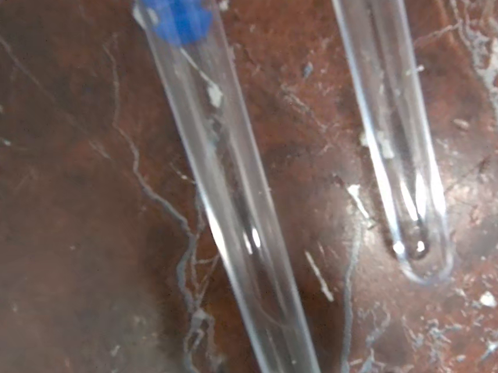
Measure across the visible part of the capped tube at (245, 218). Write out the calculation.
Actual size ~ 1.7 cm
Edge pixels: (210, 229), (275, 210)
Size in the image = sqrt((275 - 210)**2 + (229 - 210)**2) = 68 px
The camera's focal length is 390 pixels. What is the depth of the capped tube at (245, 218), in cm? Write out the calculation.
Distance = focal length * actual size / size in the image = 390 * 1.7 / 68 = 9.8 cm
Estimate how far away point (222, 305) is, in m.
0.10
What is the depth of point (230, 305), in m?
0.10
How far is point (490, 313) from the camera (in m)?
0.12
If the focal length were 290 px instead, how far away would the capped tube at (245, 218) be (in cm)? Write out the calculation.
Distance = focal length * actual size / size in the image = 290 * 1.7 / 68 = 7.2 cm
